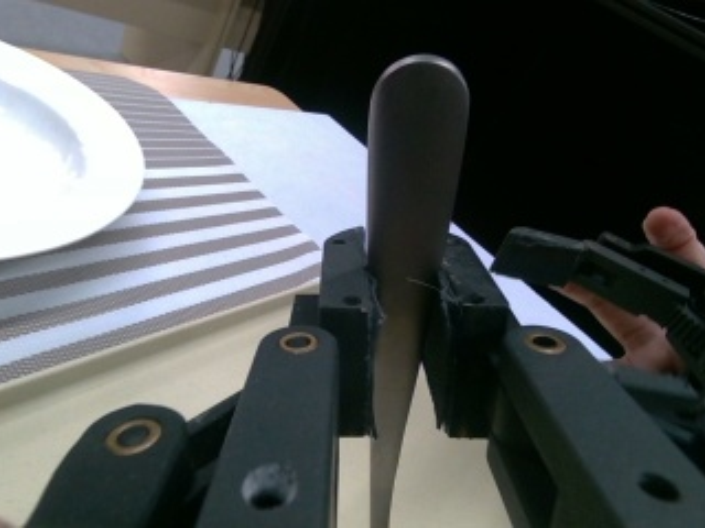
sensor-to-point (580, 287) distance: 0.232 m
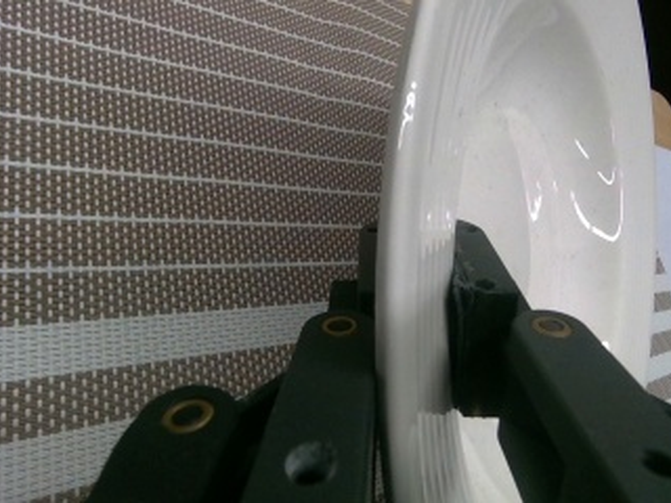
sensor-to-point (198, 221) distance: 0.130 m
